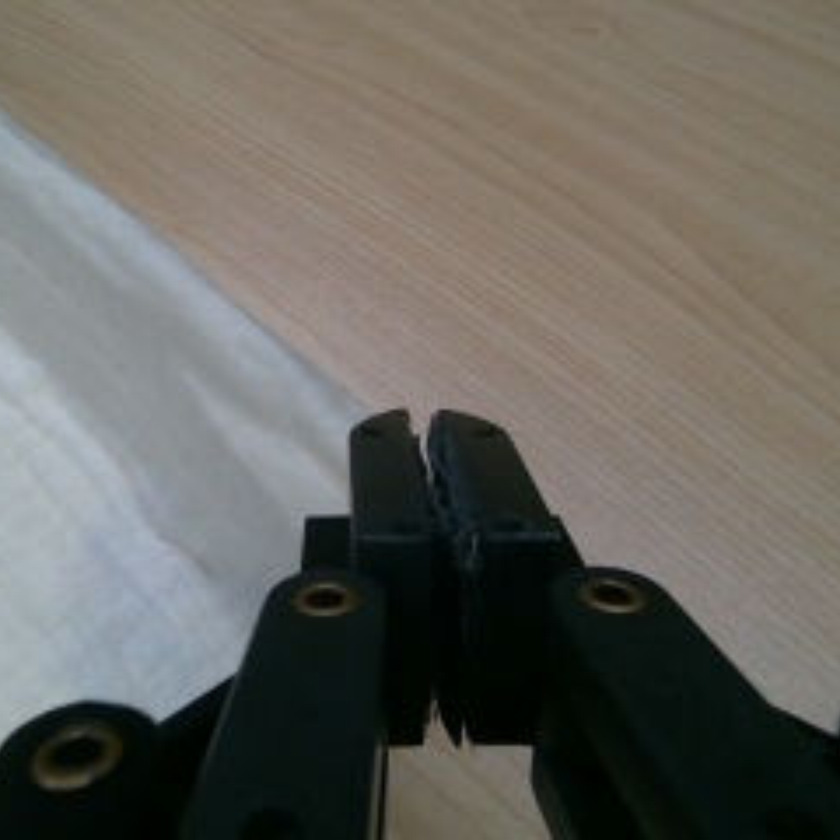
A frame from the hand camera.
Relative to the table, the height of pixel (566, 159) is 0 millimeters.
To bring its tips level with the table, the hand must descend 51 millimeters.
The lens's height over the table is 148 millimeters.
